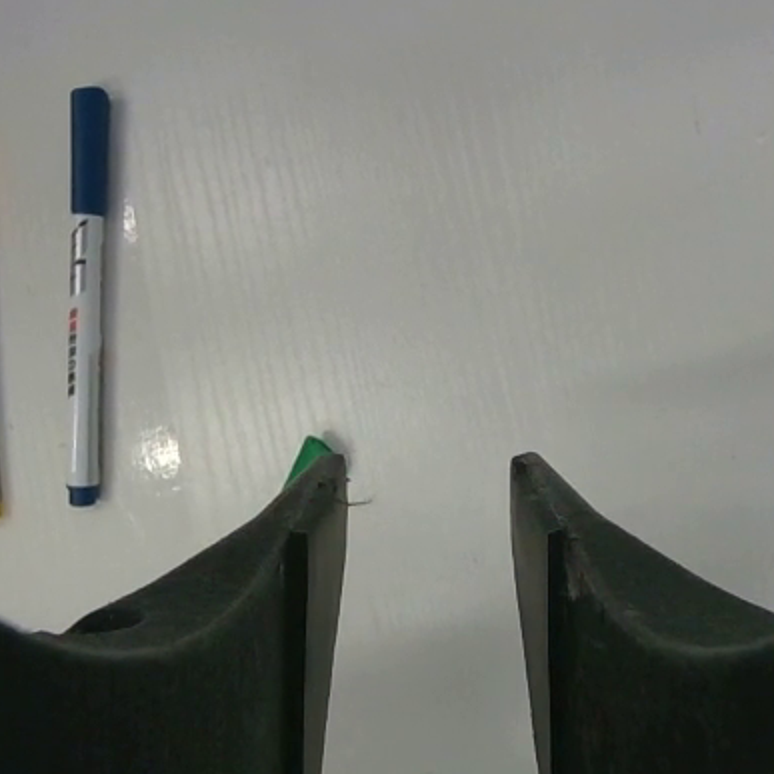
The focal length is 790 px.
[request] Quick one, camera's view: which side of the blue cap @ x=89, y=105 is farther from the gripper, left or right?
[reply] Left
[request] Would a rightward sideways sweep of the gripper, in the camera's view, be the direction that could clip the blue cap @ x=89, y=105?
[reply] No
